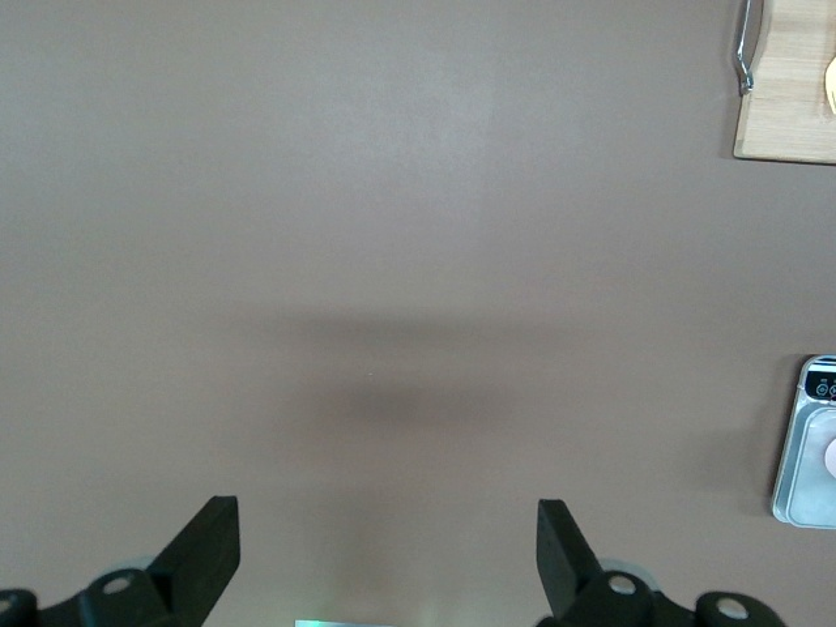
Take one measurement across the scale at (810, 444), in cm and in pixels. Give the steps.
True size: about 18.9 cm
Edges: (803, 366), (803, 527)
Apparent size = 527 - 366 = 161 px
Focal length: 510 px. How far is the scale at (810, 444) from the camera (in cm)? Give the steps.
Distance = focal length * true size / apparent size = 510 * 18.9 / 161 = 59.9 cm
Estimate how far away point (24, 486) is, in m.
0.61
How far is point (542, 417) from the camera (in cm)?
58.2
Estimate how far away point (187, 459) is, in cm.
59.9
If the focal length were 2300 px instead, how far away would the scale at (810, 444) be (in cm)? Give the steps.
Distance = focal length * true size / apparent size = 2300 * 18.9 / 161 = 270.0 cm
